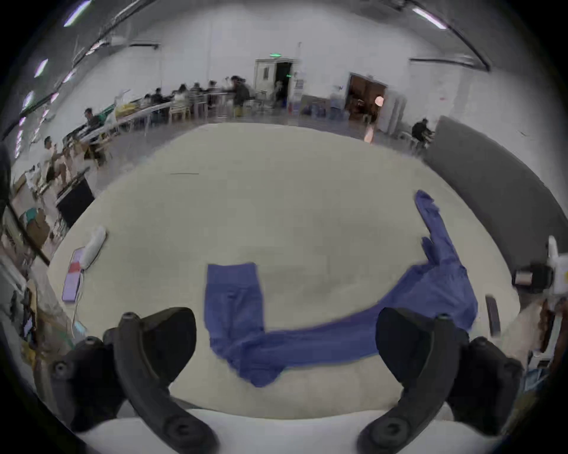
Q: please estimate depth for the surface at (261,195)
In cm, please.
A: The surface at (261,195) sits about 47.7cm away.
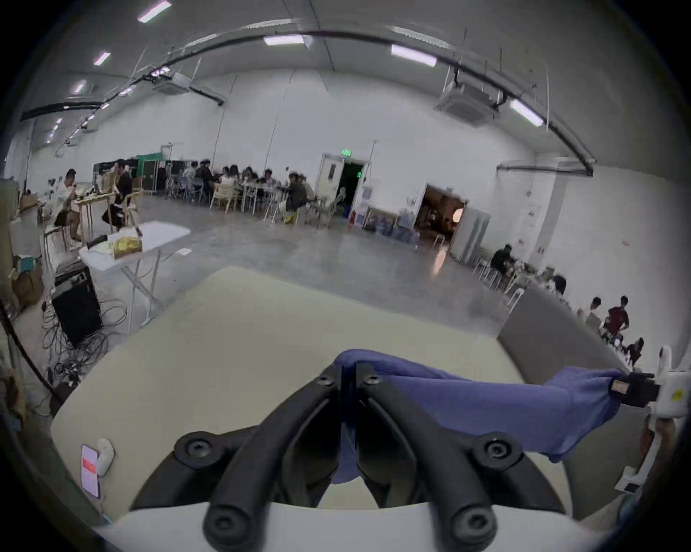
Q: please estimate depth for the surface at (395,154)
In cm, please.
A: The surface at (395,154) sits about 570.7cm away.
